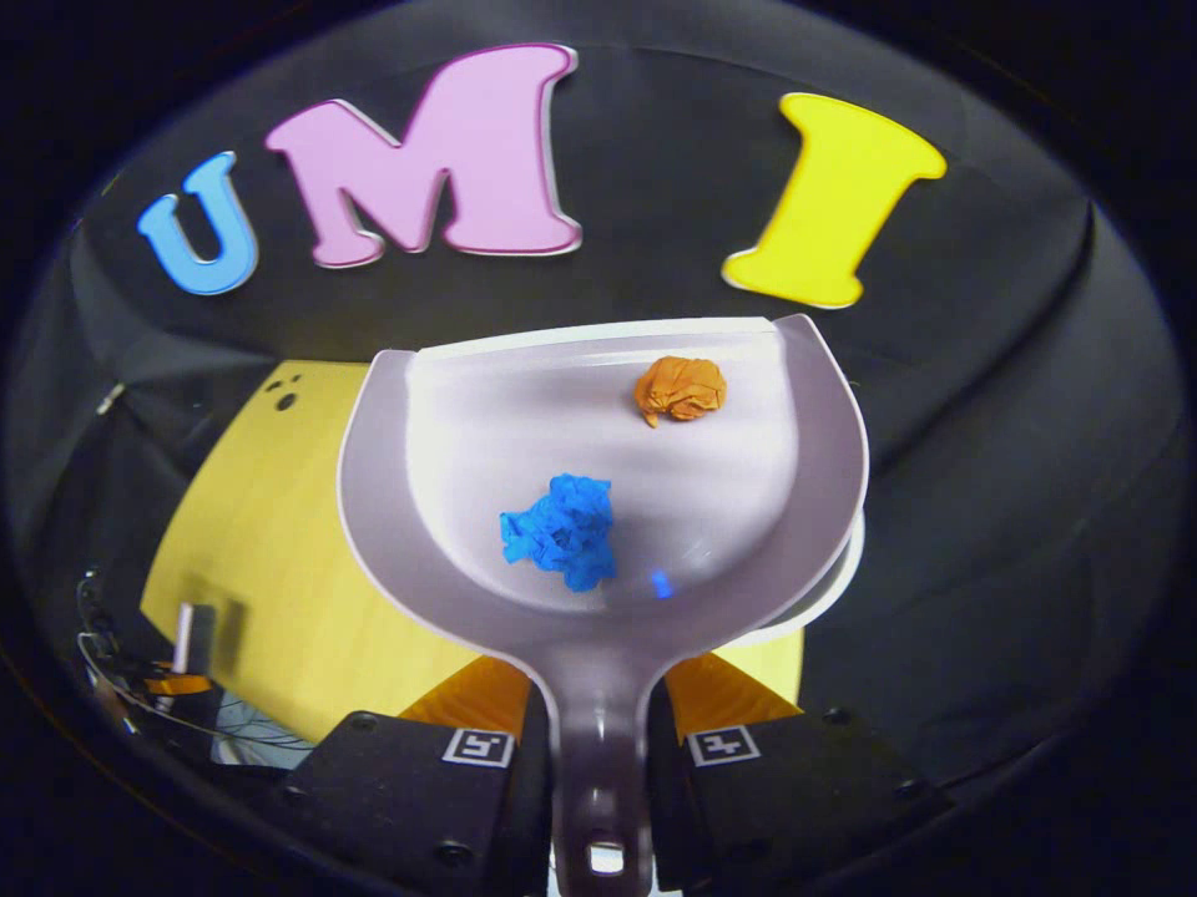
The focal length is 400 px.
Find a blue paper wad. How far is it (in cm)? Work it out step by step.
Position in the image: (560, 532)
Edge pixels: (501, 537), (610, 531)
Apparent size = √((610 − 501)² + (537 − 531)²) = 109 px
Real size ≈ 4.4 cm
Distance from the camera = focal length × real size ÷ apparent size = 400 × 4.4 ÷ 109 = 16.1 cm
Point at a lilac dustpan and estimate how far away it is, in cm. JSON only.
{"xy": [742, 498], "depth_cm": 14.9}
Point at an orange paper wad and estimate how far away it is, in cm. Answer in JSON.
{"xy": [680, 389], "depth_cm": 15.4}
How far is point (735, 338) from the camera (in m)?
0.163
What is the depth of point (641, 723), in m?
0.080
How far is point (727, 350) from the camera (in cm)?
16.5
